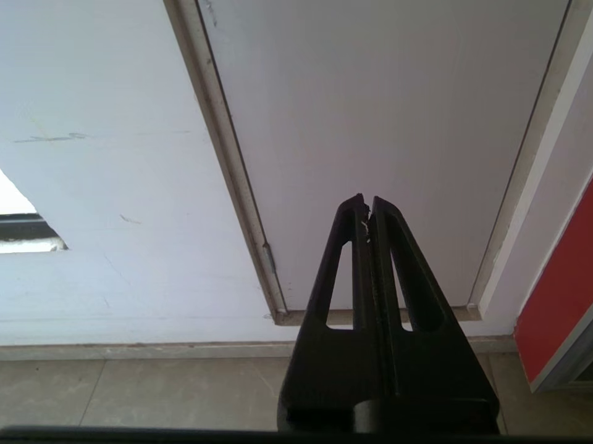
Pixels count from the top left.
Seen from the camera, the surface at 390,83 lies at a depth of 643 millimeters.
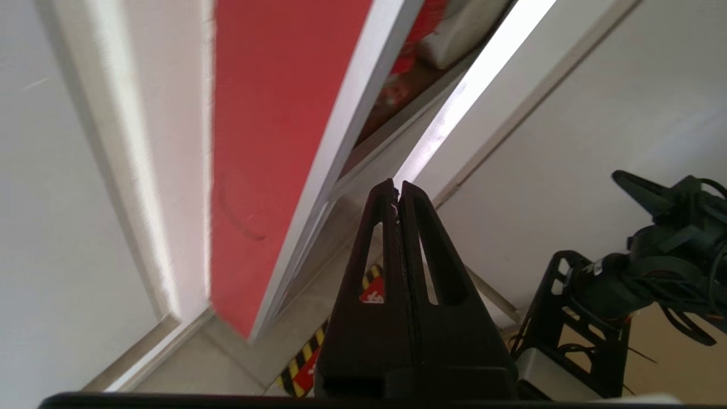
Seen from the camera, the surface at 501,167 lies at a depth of 1268 millimeters.
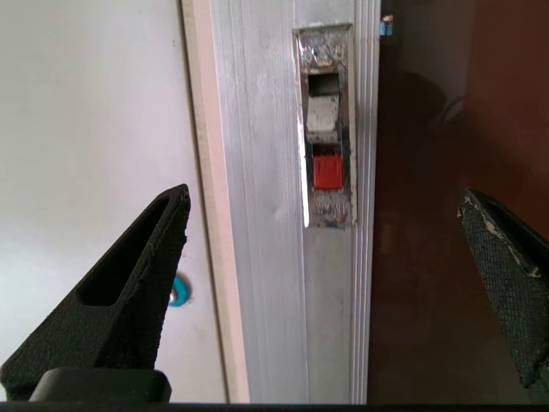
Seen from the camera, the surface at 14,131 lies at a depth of 508 millimeters.
